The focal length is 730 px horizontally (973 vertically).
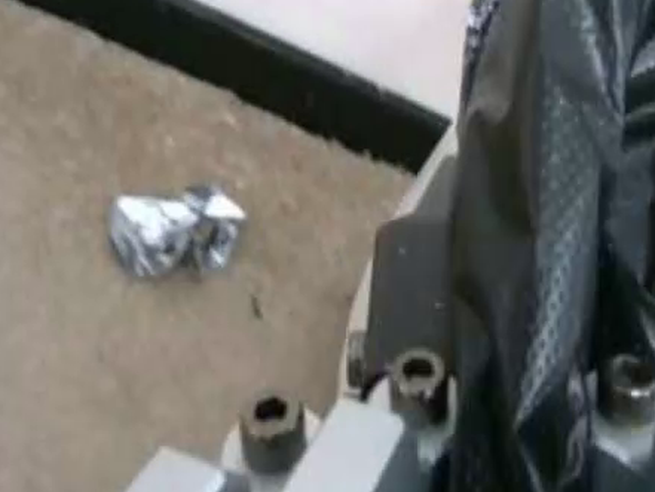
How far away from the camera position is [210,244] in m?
0.541

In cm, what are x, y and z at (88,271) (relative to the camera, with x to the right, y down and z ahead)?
(-15.7, 1.2, 50.8)

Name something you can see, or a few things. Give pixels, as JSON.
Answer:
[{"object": "trash bin", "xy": [539, 164]}]

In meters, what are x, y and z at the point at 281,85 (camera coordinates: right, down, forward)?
(-0.035, -0.098, 0.596)

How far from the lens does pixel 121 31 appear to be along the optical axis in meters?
0.587

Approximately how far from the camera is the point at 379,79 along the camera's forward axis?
0.585 meters

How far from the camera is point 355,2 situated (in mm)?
550

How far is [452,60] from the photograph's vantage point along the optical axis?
562 millimetres

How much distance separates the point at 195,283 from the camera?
1.731 ft

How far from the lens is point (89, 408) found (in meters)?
0.468

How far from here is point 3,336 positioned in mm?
474

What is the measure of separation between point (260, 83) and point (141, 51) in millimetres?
95

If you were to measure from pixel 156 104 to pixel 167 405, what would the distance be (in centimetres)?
18.9
